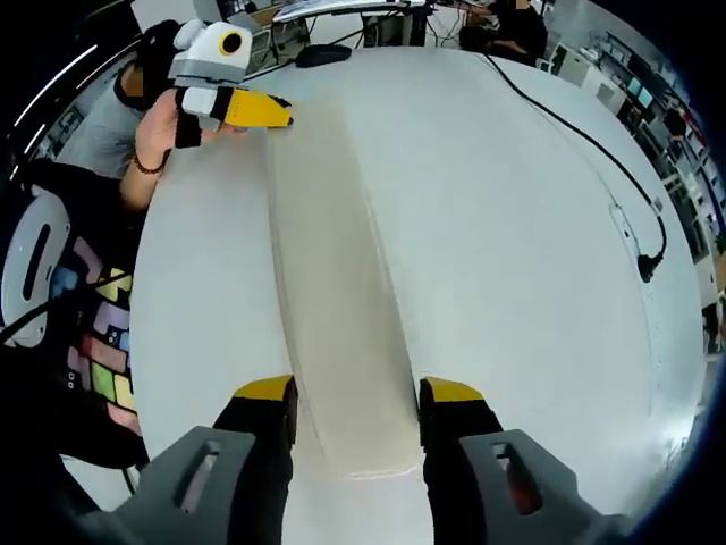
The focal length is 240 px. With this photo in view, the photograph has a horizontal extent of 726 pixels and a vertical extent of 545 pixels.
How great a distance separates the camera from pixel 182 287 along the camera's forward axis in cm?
16.4

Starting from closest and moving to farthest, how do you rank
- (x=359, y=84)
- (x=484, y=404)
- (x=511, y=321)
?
(x=484, y=404) → (x=511, y=321) → (x=359, y=84)

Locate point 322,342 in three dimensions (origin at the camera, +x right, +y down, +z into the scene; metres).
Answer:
(-0.016, 0.030, 0.100)

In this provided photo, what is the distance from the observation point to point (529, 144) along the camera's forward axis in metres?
0.196

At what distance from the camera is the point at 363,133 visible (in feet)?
0.674

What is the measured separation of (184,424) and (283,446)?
14.3 cm

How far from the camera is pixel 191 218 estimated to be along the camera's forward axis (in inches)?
7.42

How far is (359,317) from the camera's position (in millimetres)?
101

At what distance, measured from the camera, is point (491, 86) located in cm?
24.6

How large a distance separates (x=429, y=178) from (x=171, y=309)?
246 millimetres

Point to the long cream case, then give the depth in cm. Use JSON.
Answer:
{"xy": [335, 295], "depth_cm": 10.4}

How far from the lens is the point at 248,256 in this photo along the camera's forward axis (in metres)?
0.168

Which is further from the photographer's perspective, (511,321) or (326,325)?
(511,321)

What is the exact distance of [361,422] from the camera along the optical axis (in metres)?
0.090

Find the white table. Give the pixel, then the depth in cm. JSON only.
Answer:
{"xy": [511, 250], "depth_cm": 15.5}

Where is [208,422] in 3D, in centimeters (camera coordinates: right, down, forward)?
(-11.4, 11.3, 12.6)

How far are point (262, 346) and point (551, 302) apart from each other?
213mm

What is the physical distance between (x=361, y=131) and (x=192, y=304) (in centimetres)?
22.1
